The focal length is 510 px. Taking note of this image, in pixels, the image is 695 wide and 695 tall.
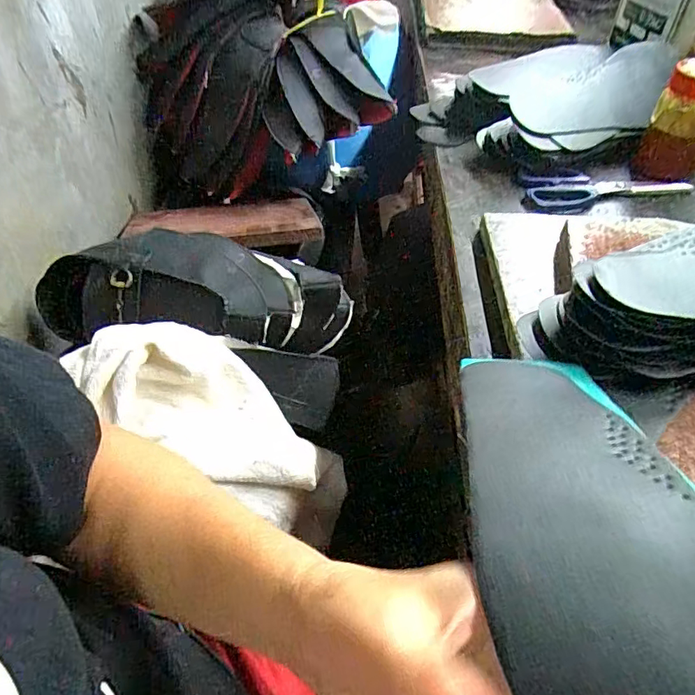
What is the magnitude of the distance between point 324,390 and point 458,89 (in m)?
0.44

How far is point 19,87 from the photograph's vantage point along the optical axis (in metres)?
0.56

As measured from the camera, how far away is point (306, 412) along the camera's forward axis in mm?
544

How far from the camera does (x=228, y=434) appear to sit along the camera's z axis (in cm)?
50.1

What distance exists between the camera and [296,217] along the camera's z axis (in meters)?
0.77

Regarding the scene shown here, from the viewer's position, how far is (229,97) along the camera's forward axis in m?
0.77

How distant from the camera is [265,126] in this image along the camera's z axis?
771 millimetres

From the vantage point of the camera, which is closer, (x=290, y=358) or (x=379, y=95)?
(x=290, y=358)

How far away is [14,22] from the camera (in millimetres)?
555

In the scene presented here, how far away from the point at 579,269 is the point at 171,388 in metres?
0.35

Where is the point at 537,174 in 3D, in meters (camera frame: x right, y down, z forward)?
(0.209, -0.190, 0.562)

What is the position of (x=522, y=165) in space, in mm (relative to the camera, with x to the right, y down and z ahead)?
(196, -203, 570)

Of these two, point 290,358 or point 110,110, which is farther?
point 110,110

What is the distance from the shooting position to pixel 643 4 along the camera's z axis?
2.537ft

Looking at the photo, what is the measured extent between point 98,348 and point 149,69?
0.55m

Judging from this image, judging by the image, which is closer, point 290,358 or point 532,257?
point 532,257

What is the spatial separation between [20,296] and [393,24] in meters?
0.69

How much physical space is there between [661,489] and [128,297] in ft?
1.60

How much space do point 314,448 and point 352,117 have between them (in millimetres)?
494

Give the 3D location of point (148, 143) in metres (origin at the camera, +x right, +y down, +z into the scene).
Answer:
(-0.329, -0.336, 0.836)

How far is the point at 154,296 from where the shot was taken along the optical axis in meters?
0.52

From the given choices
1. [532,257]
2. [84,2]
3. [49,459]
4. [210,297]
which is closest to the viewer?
[49,459]

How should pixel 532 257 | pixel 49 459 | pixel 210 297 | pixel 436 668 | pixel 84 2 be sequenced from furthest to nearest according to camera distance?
1. pixel 84 2
2. pixel 210 297
3. pixel 532 257
4. pixel 49 459
5. pixel 436 668
